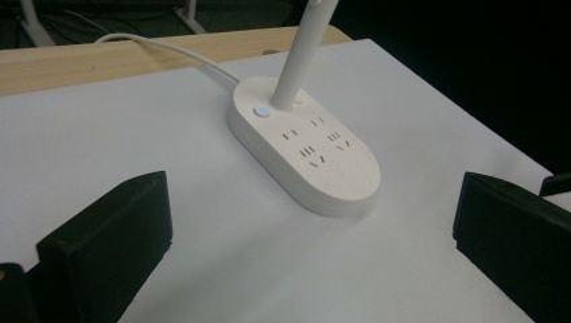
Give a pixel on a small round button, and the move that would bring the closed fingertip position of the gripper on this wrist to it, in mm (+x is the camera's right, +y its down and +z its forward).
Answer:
[263,111], offset (-32, -57, 174)

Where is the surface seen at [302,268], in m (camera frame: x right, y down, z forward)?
(0.013, 0.085, 0.232)

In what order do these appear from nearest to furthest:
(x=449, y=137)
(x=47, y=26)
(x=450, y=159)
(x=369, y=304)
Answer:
1. (x=369, y=304)
2. (x=450, y=159)
3. (x=449, y=137)
4. (x=47, y=26)

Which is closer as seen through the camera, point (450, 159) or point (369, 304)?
point (369, 304)

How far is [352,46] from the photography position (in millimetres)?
551

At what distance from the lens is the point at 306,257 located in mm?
239

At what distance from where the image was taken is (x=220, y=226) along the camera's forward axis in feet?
0.760

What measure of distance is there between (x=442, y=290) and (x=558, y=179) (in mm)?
178

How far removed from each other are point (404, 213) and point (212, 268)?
20.6 cm

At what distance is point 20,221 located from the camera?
18.9 centimetres

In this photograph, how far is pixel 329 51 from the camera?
0.501 metres

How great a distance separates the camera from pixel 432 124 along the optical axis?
456mm

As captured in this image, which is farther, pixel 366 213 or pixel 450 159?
pixel 450 159

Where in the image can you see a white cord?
(170, 47)

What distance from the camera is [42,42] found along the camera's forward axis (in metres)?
1.285

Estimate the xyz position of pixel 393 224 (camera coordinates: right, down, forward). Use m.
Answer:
(0.109, 0.063, 0.294)

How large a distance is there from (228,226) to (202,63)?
0.839ft

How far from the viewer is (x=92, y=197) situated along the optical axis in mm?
214

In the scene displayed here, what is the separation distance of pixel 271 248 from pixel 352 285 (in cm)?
7.3
